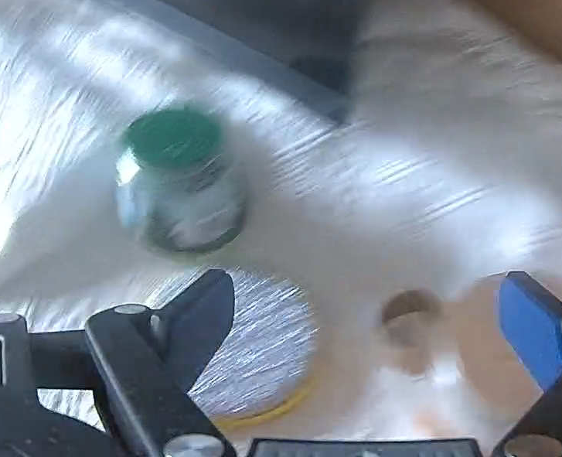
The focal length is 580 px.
What depth would a depth sensor at the camera report for the point at x=253, y=165 in inches? 15.5
depth of the point at x=392, y=163 relative to the point at x=298, y=335, how much more
(in inches) 1.9
Is the point at x=464, y=277 more distant from the camera than 27 in? no
